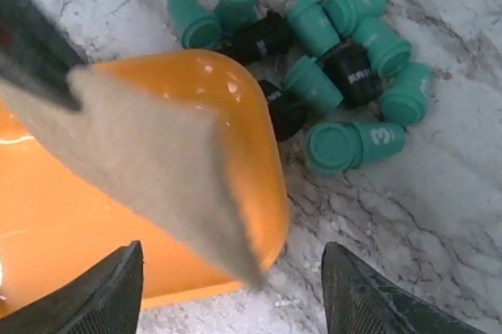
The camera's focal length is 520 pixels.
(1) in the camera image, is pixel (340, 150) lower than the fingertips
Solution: No.
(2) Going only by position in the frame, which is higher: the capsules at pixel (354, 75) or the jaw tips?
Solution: The capsules at pixel (354, 75) is higher in the frame.
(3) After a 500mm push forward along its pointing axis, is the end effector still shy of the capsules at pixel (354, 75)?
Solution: No.
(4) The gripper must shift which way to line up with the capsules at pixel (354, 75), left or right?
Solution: Looks like right.
